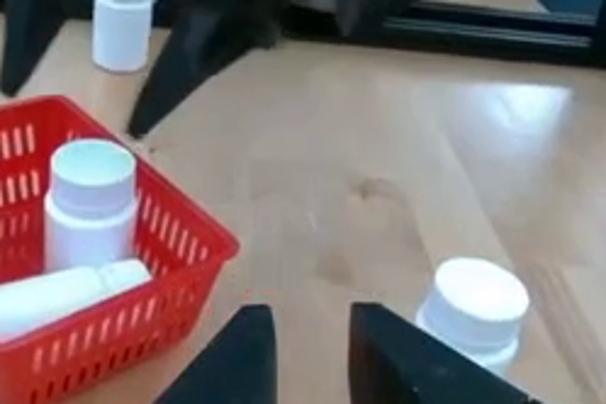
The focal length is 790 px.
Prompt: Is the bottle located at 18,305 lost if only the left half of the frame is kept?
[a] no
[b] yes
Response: a

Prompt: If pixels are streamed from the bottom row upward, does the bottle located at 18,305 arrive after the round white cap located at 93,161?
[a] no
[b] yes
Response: a

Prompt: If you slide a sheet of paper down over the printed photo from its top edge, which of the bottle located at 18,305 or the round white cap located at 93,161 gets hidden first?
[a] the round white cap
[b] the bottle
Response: a

